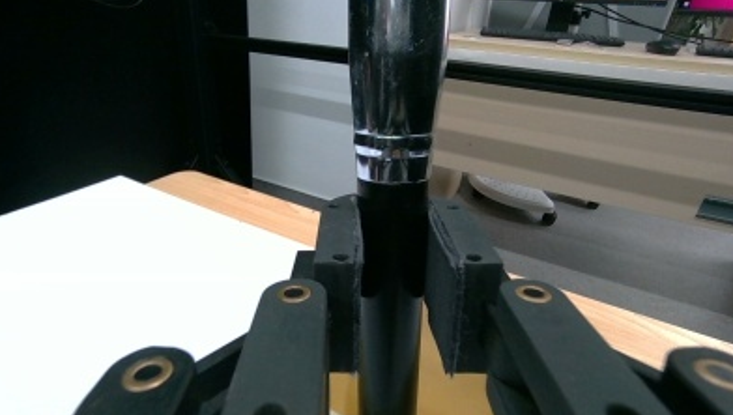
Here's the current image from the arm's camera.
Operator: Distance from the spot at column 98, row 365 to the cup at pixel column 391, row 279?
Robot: 10 inches
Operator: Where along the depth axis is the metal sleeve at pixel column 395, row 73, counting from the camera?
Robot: 3 inches
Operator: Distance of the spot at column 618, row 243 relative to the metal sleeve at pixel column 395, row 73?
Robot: 74 inches
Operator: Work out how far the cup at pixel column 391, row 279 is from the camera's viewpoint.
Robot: 4 inches
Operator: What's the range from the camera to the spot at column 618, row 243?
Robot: 65 inches
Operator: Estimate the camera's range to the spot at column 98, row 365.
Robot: 10 inches
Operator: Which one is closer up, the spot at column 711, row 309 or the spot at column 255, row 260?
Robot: the spot at column 255, row 260
